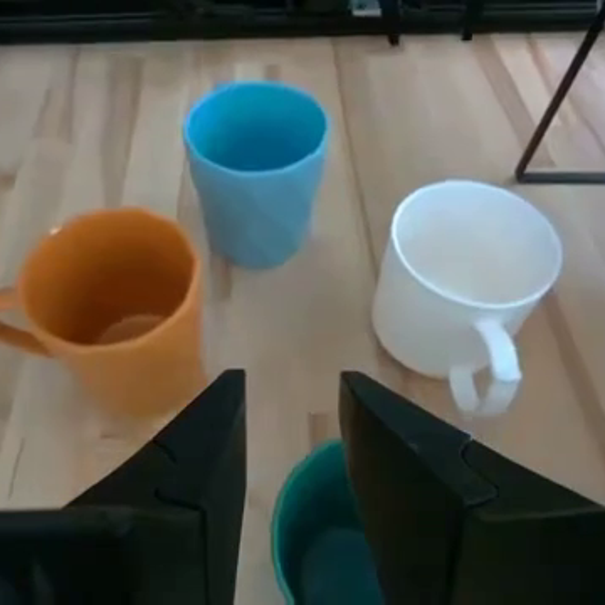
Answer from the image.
1. Tell me which way, left or right, the TCP should go for the white mug located at (471, 263).
right
2. What's the move from fingertips to the teal cup located at (321, 557), per gripper axis in centimeters? Don't use digits.
right two centimetres, down sixteen centimetres, forward eleven centimetres
3. how much further does the gripper need to advance to be level with the white mug located at (471, 263)
Report lengths in centimeters. Don't use digits.
twenty-one centimetres
4. Along the tool's pointing axis, how far past the tip is the blue mug located at (254, 131) in centimeters? Don't use digits.
twenty-eight centimetres
5. Work out whether, in its camera frame, the gripper shifts up or down to point straight at the blue mug located at (254, 131).
up
6. In this picture, how far from the camera is the orange mug located at (106, 293) in centimeters? Don't use digits.
thirty-one centimetres
